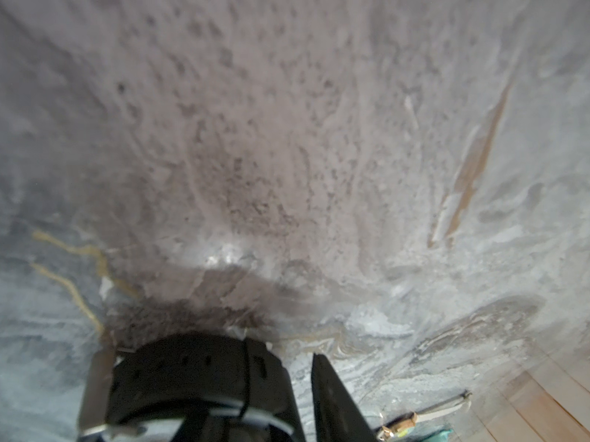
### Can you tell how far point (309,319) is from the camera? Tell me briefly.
Roughly 9.7 centimeters from the viewpoint.

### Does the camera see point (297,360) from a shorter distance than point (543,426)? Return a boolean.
True

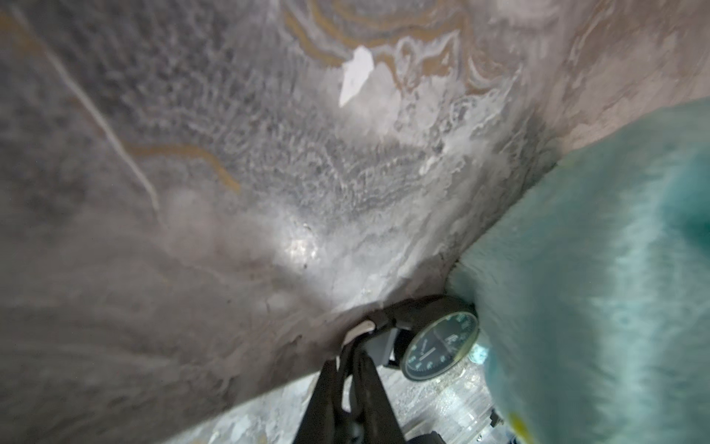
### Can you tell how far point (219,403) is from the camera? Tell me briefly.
Roughly 7.7 centimeters from the viewpoint.

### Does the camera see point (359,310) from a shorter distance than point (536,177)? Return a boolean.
True

